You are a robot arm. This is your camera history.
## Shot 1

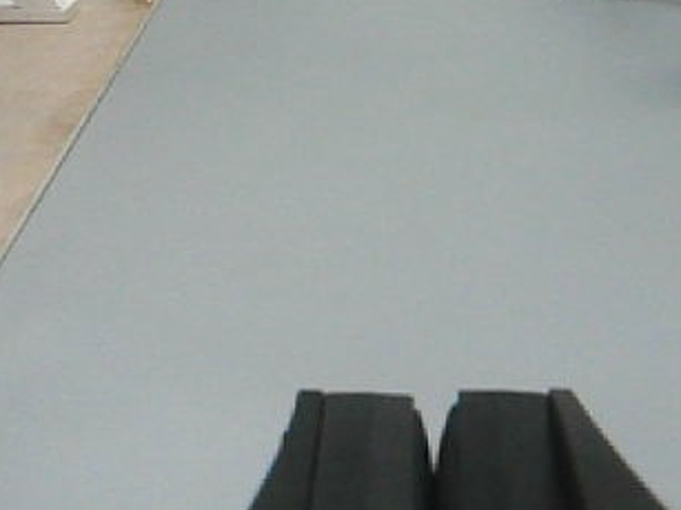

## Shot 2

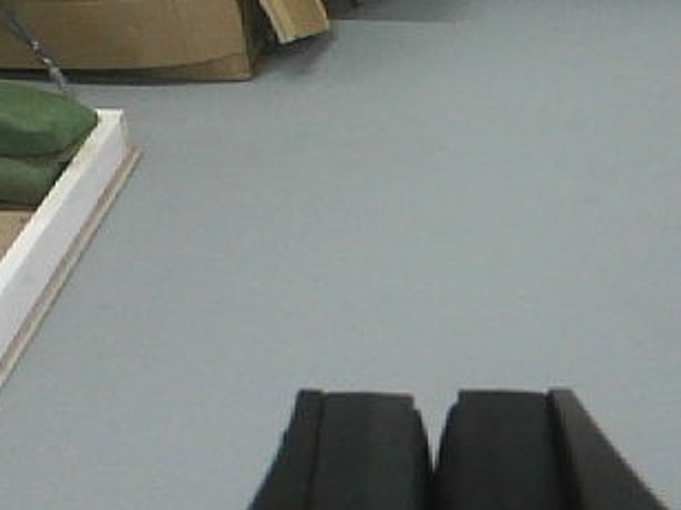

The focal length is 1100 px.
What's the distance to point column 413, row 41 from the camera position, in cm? 236
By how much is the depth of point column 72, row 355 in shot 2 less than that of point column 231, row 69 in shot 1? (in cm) 77
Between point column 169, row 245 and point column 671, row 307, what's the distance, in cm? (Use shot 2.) 77
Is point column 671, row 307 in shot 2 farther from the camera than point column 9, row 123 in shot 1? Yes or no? no
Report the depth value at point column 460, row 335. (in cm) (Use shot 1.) 156
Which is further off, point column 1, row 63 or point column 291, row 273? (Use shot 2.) point column 1, row 63
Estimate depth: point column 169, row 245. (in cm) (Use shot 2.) 177
